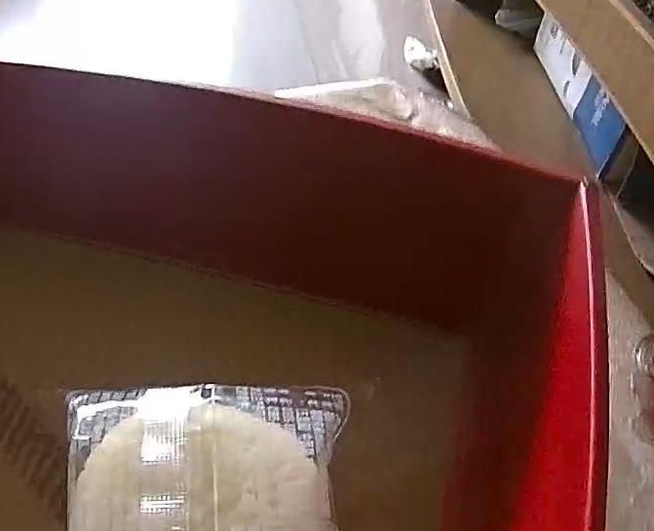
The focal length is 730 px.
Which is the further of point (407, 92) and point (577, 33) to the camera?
point (577, 33)

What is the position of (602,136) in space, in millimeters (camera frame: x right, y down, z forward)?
(233, -114, 580)

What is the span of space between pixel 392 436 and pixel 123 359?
3.24 inches

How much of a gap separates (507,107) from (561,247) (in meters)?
0.49

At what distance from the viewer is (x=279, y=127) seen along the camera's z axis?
20.4 centimetres

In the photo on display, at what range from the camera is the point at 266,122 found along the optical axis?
20.4cm

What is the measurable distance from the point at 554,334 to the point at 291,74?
29.51 inches

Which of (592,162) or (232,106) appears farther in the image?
(592,162)

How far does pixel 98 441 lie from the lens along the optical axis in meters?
0.12

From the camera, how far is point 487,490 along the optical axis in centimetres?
18.2

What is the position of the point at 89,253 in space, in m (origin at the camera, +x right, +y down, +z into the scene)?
(-0.079, -0.005, 0.236)

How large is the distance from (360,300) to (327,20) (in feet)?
2.78

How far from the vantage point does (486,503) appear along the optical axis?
0.18 meters

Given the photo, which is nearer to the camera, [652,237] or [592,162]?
[652,237]

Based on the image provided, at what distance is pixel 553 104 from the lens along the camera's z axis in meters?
0.67

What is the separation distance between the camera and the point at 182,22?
3.120 feet

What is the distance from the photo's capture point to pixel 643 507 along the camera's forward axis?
201 millimetres

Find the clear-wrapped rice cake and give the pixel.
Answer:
[201, 514]
